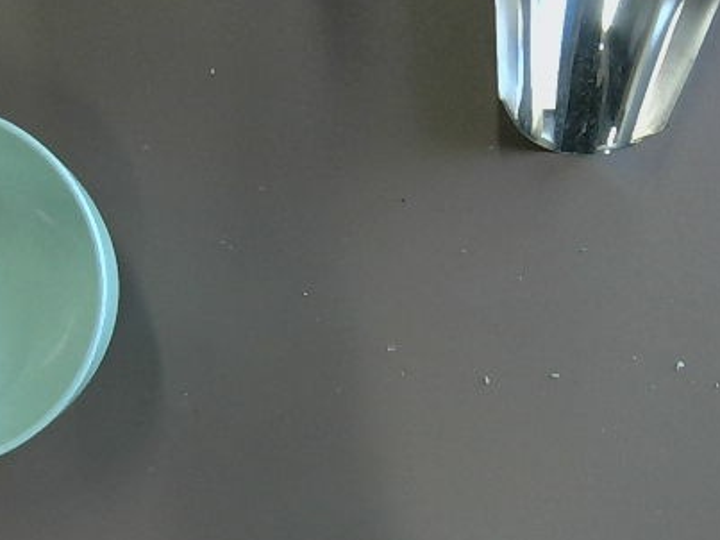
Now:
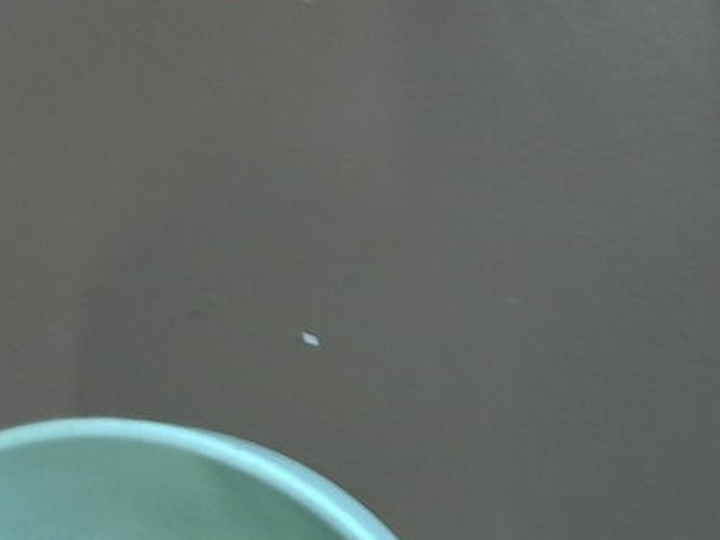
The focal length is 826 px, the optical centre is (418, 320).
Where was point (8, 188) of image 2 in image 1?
out of view
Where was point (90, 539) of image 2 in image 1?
out of view
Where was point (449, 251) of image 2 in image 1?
out of view
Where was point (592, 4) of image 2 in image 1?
out of view
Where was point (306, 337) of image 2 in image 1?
out of view
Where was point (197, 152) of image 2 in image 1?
out of view
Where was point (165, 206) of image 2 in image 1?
out of view
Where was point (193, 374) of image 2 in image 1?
out of view
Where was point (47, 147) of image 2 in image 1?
out of view
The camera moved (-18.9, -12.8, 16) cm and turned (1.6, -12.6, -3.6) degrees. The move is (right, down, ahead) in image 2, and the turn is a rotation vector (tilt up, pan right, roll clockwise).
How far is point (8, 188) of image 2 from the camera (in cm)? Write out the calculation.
Match in image 1: out of view, so can't triangulate
Depth by eye ≈ 29.2 cm
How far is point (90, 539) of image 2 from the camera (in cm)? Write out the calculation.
Match in image 1: out of view, so can't triangulate
Depth by eye ≈ 20.0 cm
